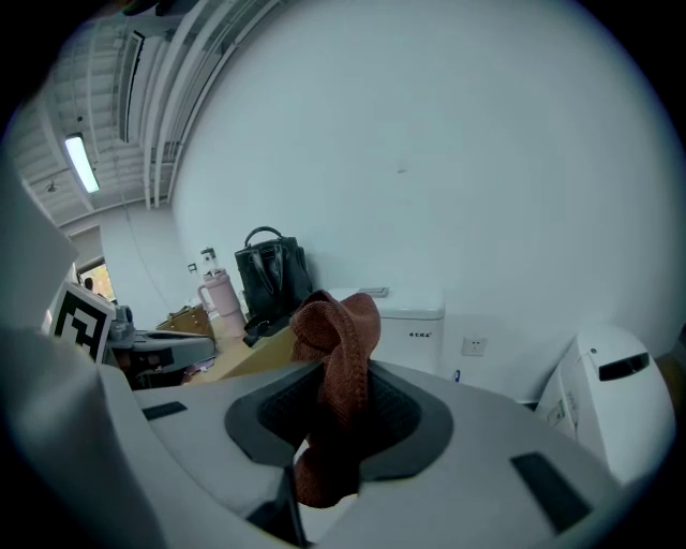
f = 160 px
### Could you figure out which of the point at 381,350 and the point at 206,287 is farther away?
The point at 206,287 is deeper.

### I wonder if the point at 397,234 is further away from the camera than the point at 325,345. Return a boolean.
true

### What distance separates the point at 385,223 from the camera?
About 49.6 centimetres from the camera.

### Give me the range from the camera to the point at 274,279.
54.3 centimetres from the camera.

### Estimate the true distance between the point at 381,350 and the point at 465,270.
About 34.0 centimetres apart.

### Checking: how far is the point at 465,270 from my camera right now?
Its depth is about 41.8 centimetres.

